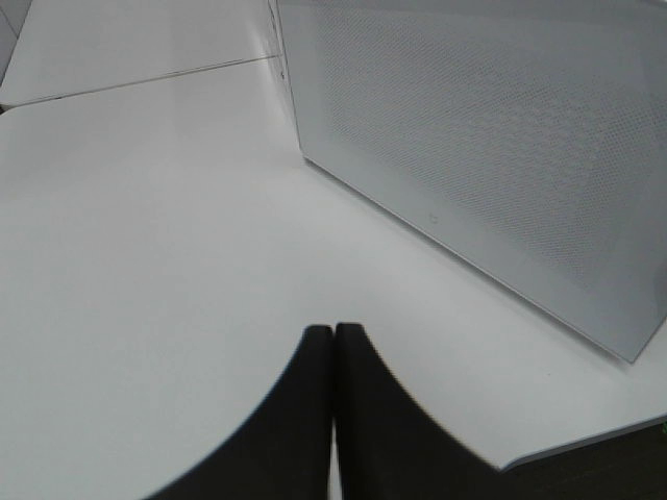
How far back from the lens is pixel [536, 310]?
Depth: 16.1 in.
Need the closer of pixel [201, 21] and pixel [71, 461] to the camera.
Closer: pixel [71, 461]
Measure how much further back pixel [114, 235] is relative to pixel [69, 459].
Pixel [114, 235] is 5.8 in farther back.
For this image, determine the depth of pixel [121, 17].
Around 33.6 in.
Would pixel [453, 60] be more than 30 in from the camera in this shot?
No.
